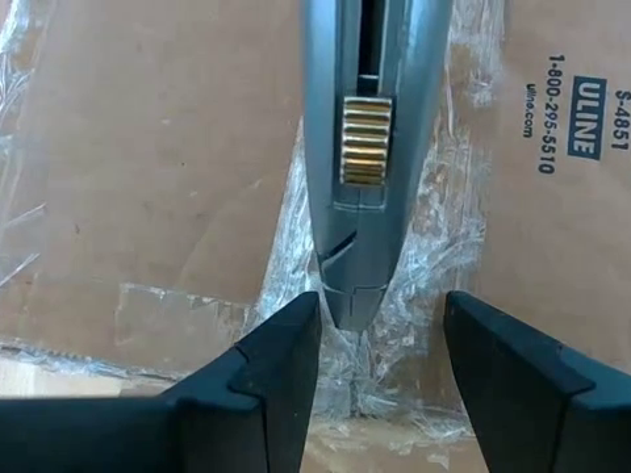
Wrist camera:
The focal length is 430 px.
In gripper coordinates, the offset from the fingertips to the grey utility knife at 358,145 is 1 cm to the left, 5 cm up and 2 cm back.
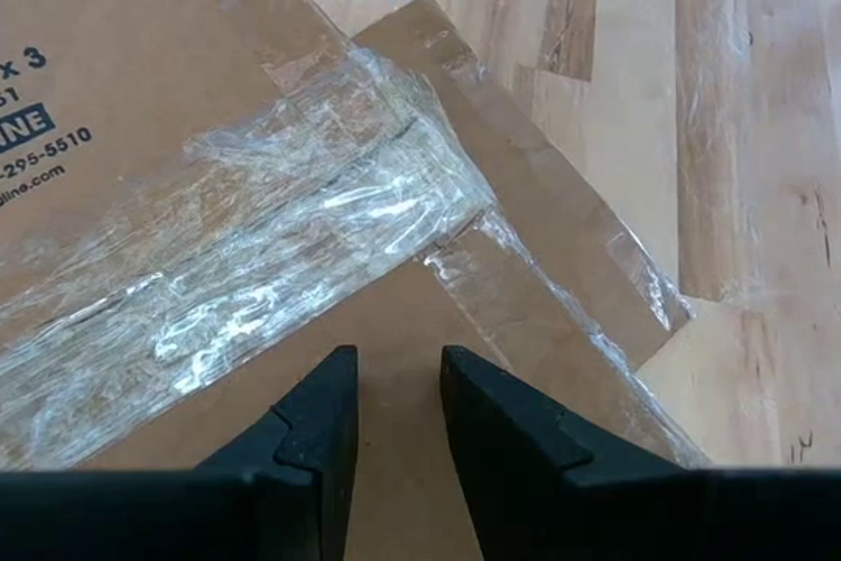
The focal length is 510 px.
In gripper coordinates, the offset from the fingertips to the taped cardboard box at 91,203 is 7 cm to the left, 3 cm up and 2 cm forward.
